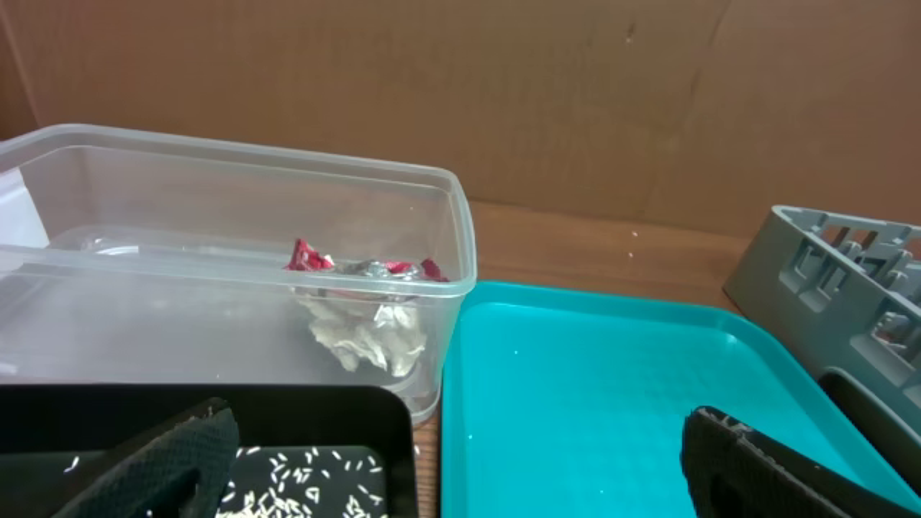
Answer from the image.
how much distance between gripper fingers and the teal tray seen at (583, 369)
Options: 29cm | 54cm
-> 29cm
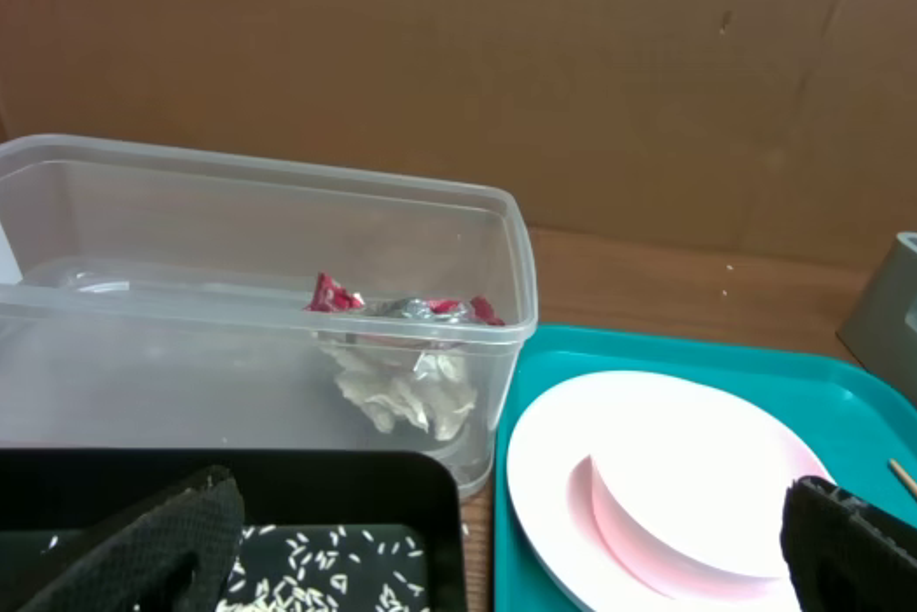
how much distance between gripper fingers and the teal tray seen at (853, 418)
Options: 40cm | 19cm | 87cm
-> 40cm
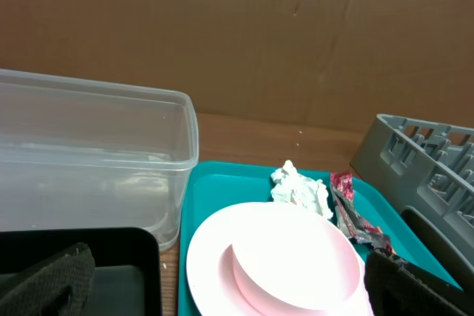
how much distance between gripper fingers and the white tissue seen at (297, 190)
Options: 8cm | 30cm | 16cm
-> 30cm
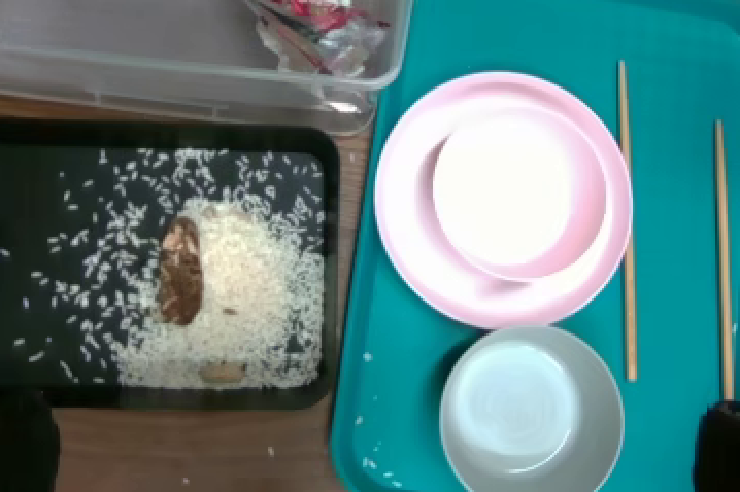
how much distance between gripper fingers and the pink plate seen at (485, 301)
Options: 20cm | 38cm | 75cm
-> 38cm
